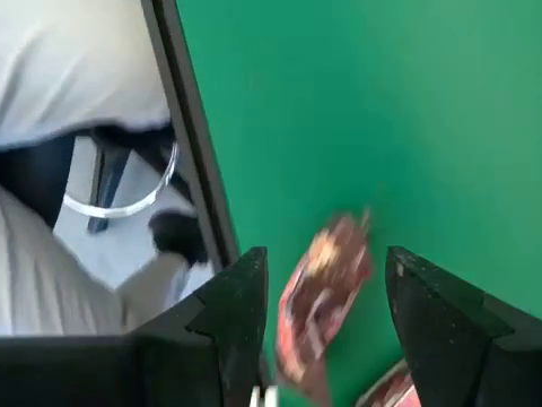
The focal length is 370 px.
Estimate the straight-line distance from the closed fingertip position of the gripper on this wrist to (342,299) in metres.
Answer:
0.07

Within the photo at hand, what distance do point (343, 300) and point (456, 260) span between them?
58mm

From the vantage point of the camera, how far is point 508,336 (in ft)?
0.18

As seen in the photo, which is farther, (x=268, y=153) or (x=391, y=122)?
(x=268, y=153)

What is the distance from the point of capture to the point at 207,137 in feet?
0.65

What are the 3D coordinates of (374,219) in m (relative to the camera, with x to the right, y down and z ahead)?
(0.052, 0.008, 0.181)

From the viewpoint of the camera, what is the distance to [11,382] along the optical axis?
0.119 feet

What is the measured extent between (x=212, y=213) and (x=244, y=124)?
51 millimetres

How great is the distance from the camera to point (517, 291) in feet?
0.55

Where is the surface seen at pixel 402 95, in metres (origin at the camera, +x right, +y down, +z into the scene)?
(0.061, -0.050, 0.167)

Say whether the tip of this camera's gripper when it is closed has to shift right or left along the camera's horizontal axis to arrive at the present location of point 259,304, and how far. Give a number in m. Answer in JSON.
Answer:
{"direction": "left", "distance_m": 0.020}

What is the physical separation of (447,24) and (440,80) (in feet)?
0.08

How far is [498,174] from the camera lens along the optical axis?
0.16m

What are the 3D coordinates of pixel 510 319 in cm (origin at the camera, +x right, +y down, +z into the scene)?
(4.2, 2.0, 6.1)

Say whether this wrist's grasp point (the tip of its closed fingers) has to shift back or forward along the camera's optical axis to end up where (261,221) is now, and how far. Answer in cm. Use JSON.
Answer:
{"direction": "forward", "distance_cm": 9.0}

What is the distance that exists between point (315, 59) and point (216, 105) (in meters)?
0.06

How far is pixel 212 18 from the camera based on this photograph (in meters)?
0.19

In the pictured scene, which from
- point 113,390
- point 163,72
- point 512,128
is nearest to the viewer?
point 113,390

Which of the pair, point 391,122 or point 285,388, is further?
point 285,388

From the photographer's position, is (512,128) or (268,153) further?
(268,153)

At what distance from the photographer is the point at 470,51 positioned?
0.15 m

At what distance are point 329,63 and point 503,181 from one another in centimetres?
9.7

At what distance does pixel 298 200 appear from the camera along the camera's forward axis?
19.0cm

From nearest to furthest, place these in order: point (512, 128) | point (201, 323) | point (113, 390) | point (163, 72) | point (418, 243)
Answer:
point (113, 390), point (201, 323), point (512, 128), point (418, 243), point (163, 72)

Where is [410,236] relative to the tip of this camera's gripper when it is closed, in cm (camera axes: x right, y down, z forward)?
(5.1, -0.2, 6.9)

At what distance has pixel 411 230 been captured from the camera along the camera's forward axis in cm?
17.6
